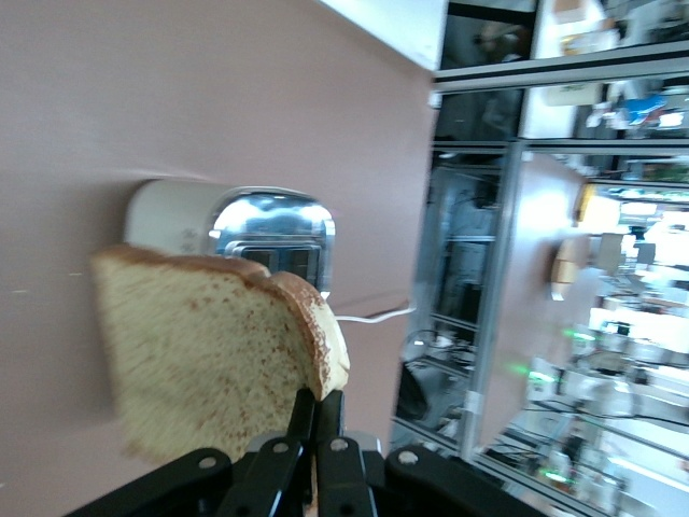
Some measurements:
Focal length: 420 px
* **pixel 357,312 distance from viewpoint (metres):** 0.818
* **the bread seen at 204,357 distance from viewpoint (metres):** 0.182
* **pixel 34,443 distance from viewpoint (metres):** 0.425
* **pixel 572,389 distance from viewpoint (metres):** 1.957
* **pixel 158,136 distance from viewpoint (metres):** 0.467
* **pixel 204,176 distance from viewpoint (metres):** 0.518
